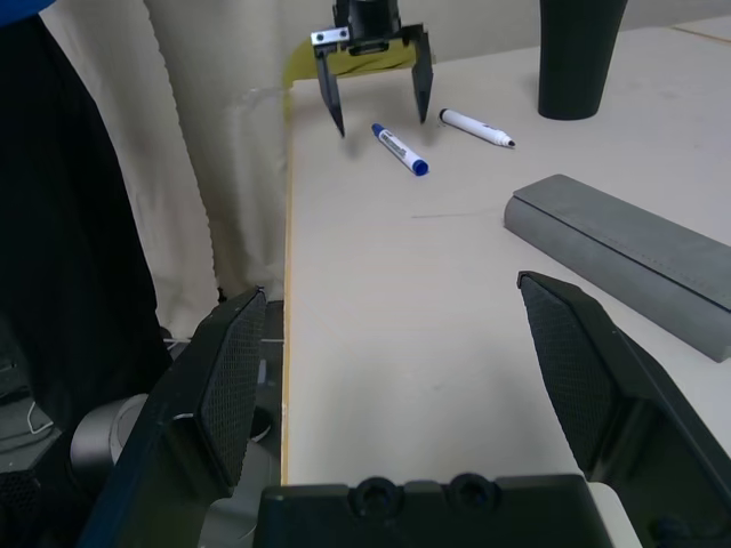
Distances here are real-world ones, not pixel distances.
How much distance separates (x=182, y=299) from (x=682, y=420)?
1.353 metres

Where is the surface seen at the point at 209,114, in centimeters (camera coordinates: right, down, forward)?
(-36.3, -38.5, 108.0)

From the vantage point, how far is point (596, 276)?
26.9 cm

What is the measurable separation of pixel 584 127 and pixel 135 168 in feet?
3.310

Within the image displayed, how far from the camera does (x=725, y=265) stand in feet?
0.740

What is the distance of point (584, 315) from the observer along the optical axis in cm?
9.8

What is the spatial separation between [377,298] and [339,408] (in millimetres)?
86

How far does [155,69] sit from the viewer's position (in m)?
0.979

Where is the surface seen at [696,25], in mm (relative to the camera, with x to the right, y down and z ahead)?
(516, -380, 680)

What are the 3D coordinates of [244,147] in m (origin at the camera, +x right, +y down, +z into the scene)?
(-0.288, -0.317, 1.125)

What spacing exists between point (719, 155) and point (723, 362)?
245mm

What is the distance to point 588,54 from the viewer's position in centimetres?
42.3

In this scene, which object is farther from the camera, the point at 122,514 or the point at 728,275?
the point at 728,275

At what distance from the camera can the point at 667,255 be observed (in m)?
0.240

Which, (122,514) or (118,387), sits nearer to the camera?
(122,514)

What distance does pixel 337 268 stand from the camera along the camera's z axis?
323mm

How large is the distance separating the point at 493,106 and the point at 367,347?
0.395 m

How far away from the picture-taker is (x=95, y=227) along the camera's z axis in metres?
0.547

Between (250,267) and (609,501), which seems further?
(250,267)

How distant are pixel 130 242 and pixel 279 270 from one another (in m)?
0.711

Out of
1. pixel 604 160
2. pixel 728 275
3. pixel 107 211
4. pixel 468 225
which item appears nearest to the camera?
pixel 728 275

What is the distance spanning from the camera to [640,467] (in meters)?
0.081

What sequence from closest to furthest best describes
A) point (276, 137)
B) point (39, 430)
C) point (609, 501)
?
point (609, 501)
point (276, 137)
point (39, 430)
